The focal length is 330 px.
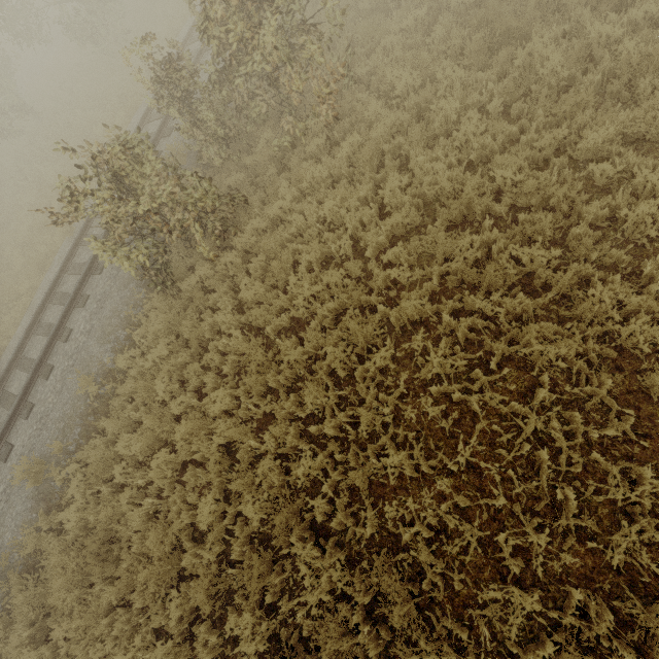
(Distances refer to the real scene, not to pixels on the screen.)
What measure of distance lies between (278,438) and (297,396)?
0.81 metres

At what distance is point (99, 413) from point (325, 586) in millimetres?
6753

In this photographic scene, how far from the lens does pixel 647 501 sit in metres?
3.51

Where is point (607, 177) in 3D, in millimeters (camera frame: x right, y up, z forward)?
(4402, 2409, 5227)

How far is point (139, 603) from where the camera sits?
5652 millimetres

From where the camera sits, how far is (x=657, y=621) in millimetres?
3154

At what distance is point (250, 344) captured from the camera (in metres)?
6.47

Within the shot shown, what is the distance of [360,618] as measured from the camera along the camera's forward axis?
4277 mm

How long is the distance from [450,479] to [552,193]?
4.66m

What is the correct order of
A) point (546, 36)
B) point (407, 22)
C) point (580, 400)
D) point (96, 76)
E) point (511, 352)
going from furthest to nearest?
point (96, 76) → point (407, 22) → point (546, 36) → point (511, 352) → point (580, 400)

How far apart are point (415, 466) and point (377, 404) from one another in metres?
1.05

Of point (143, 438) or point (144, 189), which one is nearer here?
point (144, 189)

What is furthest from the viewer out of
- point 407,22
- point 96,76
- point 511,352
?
point 96,76

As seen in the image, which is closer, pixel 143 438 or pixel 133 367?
pixel 143 438

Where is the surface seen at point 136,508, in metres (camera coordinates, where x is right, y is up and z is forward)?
(-3.79, -3.50, 6.46)

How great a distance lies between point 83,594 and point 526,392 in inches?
344

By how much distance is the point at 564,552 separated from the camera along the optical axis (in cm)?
388

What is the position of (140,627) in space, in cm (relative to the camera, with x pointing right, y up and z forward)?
(-328, -517, 572)

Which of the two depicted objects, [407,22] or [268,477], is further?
[407,22]

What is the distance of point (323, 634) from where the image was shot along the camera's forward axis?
14.1 feet

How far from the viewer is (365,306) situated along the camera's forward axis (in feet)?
20.4

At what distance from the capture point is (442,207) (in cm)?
589

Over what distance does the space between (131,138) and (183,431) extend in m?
5.71
